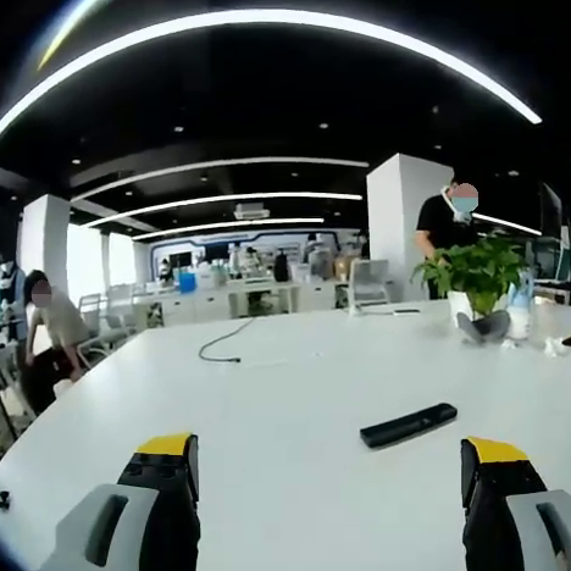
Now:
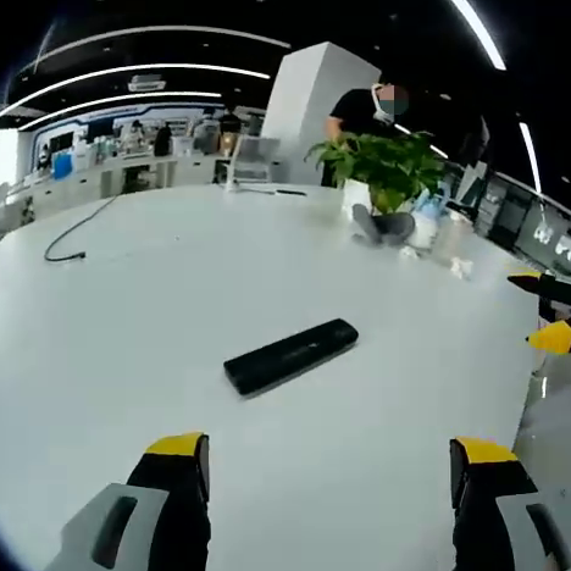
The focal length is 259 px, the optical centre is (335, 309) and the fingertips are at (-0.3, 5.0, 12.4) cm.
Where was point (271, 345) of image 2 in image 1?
[394, 420]
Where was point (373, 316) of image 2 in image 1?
[473, 400]
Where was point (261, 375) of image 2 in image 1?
[386, 436]
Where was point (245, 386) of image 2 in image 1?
[375, 443]
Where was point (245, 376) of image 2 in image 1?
[375, 438]
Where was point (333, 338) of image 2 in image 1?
[440, 415]
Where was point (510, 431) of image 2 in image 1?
out of view
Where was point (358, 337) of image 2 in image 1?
[457, 414]
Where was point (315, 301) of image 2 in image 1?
[429, 392]
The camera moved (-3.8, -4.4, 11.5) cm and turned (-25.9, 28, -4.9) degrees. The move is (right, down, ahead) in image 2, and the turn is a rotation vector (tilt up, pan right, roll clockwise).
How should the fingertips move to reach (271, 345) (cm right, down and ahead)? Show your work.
In image 1: (394, 420)
Lens distortion: too large to triangulate
Estimated depth ≈ 25.0 cm
Right of the camera ≈ -6.4 cm
Down from the camera ≈ 3.6 cm
Offset = (right, down, depth) − fingertips = (-6.4, 3.6, 25.0) − (-0.3, 5.0, 12.4) = (-6.1, -1.4, 12.6) cm
Between the fingers? no
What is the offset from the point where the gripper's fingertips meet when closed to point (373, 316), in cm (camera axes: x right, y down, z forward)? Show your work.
In image 1: (473, 400)
Lens distortion: too large to triangulate
Estimated depth ≈ 35.2 cm
Right of the camera = (x − centre x) × depth / focal length = (373 − 335) × 35.2 / 259 = 5.2 cm
Down from the camera = (y − centre y) × depth / focal length = (316 − 309) × 35.2 / 259 = 1.0 cm
Offset = (right, down, depth) − fingertips = (5.2, 1.0, 35.2) − (-0.3, 5.0, 12.4) = (5.5, -4.0, 22.8) cm
Between the fingers? no
